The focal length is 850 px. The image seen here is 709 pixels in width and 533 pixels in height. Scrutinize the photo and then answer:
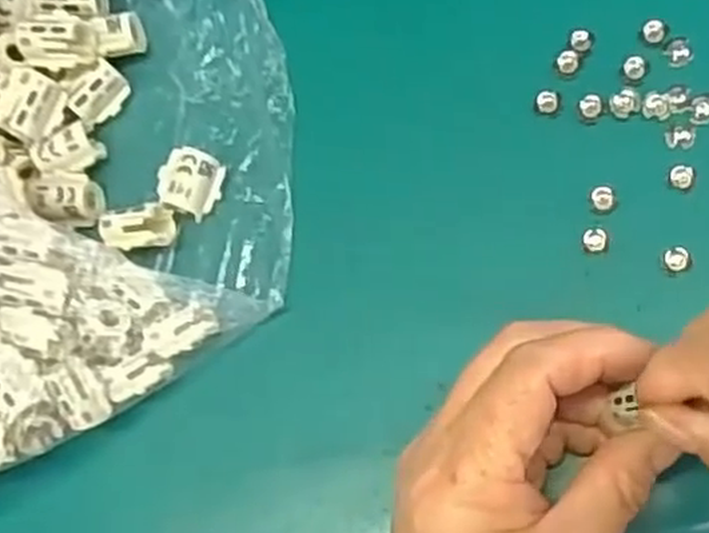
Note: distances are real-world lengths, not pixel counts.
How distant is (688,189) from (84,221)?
214 mm

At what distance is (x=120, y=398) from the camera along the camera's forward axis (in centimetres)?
31.0

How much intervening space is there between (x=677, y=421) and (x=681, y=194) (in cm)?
11.0

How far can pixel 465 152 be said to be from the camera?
1.014 feet

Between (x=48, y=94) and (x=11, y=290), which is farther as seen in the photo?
(x=48, y=94)

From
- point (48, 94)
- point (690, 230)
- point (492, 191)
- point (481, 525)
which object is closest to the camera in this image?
point (481, 525)

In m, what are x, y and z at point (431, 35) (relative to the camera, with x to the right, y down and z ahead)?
(0.030, -0.081, 0.322)

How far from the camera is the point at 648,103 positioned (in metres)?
0.293

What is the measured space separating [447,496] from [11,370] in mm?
161

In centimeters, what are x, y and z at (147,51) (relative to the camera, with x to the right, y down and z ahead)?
(-7.2, -7.6, 35.6)

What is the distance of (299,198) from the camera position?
0.321 m

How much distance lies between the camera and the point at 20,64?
0.344 m

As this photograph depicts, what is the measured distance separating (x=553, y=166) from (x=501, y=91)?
33mm

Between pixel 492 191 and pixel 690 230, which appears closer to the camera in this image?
pixel 690 230

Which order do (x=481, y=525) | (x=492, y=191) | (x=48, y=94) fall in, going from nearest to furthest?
1. (x=481, y=525)
2. (x=492, y=191)
3. (x=48, y=94)

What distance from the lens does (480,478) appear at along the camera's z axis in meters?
0.206

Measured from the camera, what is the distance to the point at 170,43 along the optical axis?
354 mm

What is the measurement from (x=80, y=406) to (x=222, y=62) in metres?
0.135

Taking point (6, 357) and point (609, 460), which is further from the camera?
point (6, 357)

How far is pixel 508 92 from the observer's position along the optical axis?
310mm

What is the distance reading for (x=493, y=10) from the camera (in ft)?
1.045

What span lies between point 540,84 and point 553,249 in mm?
59

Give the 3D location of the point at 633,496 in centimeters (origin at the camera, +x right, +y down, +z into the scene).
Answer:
(7.7, 6.3, 22.0)
